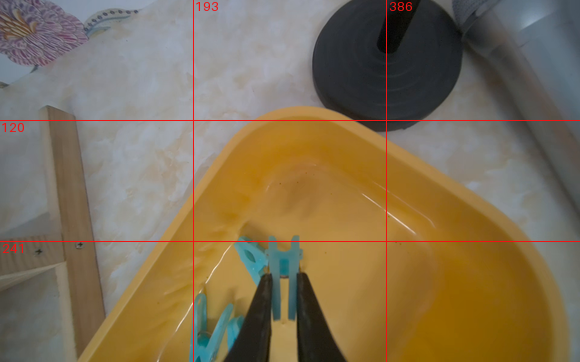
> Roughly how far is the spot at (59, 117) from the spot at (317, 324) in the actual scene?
29.1 centimetres
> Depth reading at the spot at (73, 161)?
19.9 centimetres
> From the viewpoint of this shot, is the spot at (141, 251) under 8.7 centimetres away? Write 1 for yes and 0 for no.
0
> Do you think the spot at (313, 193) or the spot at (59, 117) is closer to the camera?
the spot at (313, 193)
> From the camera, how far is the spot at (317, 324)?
6.5 centimetres
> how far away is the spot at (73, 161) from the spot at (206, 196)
18.9 centimetres
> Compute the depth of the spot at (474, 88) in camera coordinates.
15.2 centimetres
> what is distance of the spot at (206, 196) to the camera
11.0 centimetres
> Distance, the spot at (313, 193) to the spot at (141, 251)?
15.9 centimetres
